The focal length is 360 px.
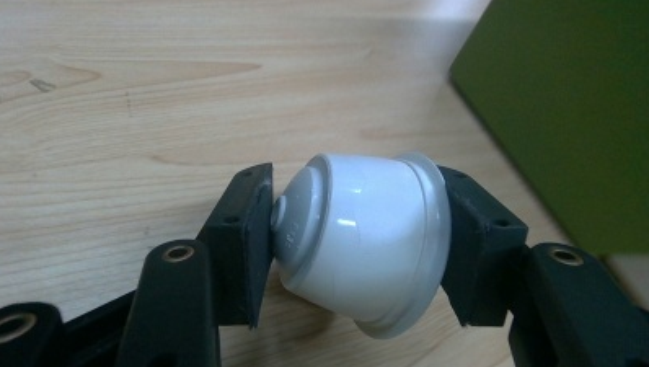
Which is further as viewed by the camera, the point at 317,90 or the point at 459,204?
the point at 317,90

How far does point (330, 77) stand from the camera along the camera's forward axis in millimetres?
191

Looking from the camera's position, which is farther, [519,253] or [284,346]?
[284,346]

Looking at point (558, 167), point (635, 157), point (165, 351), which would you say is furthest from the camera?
point (558, 167)

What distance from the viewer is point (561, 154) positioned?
0.512ft

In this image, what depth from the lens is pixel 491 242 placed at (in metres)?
0.070

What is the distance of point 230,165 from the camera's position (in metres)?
0.142

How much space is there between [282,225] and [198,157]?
71 mm

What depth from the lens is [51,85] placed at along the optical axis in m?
0.144

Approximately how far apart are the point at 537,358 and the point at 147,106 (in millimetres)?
156

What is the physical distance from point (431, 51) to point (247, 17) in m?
0.118

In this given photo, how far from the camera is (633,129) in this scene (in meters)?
0.131

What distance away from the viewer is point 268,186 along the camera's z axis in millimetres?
94

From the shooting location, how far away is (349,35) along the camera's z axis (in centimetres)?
22.1

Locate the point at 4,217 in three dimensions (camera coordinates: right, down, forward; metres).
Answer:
(-0.103, 0.011, 0.110)

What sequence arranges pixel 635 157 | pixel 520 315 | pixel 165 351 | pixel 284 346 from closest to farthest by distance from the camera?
pixel 165 351, pixel 520 315, pixel 284 346, pixel 635 157

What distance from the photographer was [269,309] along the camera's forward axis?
0.113 metres

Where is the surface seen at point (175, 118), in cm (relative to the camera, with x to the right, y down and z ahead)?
(-6.4, -2.8, 14.9)

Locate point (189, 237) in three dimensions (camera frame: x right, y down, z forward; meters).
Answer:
(-0.046, 0.018, 0.120)

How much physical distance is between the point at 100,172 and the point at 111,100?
0.038m

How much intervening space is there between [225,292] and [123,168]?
0.084 meters

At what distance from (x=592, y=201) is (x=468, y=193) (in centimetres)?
10.2

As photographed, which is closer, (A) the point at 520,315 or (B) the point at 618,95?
(A) the point at 520,315
